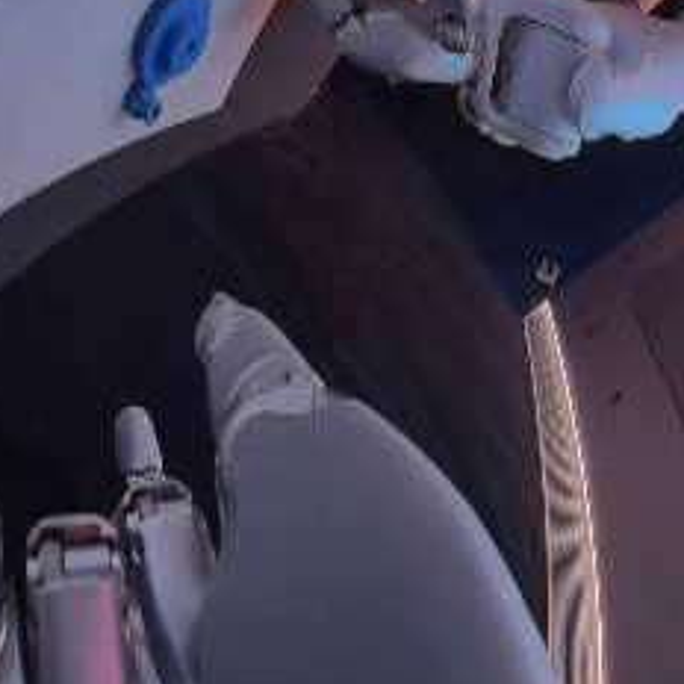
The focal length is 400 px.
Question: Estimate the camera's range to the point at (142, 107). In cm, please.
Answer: About 23.0 cm

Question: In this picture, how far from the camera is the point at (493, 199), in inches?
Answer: About 97.8 in

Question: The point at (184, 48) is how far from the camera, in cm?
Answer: About 21.8 cm

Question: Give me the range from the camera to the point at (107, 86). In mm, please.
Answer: About 202 mm

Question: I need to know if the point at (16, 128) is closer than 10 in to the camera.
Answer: Yes

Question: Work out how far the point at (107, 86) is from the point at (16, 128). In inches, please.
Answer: About 2.7 in

